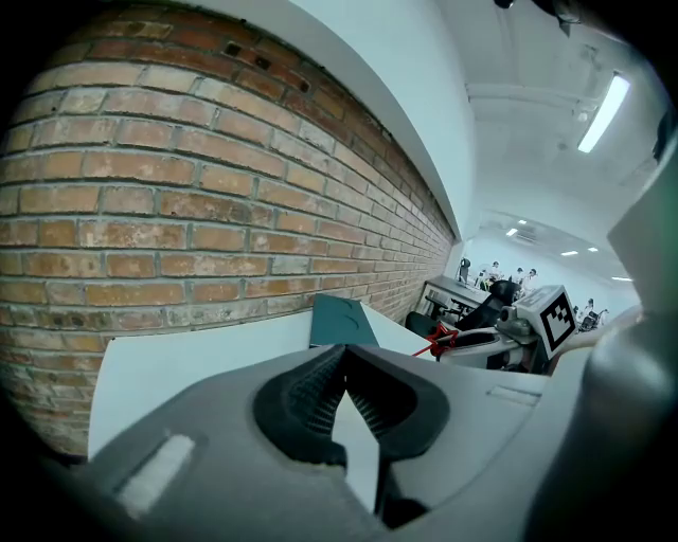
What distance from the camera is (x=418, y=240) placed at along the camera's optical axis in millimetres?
1070

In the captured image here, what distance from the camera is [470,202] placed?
2.047 metres

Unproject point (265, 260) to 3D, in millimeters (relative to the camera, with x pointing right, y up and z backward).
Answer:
(-182, 20, -367)

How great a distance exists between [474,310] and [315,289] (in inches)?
58.23

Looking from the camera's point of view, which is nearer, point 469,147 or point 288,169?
point 288,169

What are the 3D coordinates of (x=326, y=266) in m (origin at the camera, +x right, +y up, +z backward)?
(-0.044, 0.009, -0.518)

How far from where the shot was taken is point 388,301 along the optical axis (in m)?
1.005

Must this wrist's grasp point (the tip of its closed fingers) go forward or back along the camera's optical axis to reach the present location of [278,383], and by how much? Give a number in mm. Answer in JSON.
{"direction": "back", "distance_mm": 54}

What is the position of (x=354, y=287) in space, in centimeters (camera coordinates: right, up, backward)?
(5.9, -7.8, -67.3)

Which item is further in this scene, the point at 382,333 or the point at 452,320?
the point at 452,320

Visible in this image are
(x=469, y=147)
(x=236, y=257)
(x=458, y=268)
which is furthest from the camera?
(x=458, y=268)

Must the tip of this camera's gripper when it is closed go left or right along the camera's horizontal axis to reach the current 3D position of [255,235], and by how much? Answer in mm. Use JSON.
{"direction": "left", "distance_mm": 198}

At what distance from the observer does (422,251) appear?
47.32 inches

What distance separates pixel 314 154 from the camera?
355mm

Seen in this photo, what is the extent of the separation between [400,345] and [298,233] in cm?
44.3

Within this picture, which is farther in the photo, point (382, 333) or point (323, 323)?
point (382, 333)

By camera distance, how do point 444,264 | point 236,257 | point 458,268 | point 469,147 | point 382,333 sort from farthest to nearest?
1. point 458,268
2. point 444,264
3. point 469,147
4. point 382,333
5. point 236,257

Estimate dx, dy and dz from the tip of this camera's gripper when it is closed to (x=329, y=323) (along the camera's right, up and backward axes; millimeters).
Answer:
(-33, -75, -256)

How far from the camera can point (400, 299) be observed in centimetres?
119.6

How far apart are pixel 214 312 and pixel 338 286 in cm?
40.7

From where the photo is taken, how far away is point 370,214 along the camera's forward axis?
0.590 meters

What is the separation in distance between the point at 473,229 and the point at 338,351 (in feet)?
10.433

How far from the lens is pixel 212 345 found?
0.269 m

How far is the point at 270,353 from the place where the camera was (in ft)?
1.019

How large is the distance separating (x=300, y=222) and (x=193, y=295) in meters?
0.304

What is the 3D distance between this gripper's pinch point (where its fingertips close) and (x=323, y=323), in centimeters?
26.5

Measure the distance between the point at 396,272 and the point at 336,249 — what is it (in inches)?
22.31
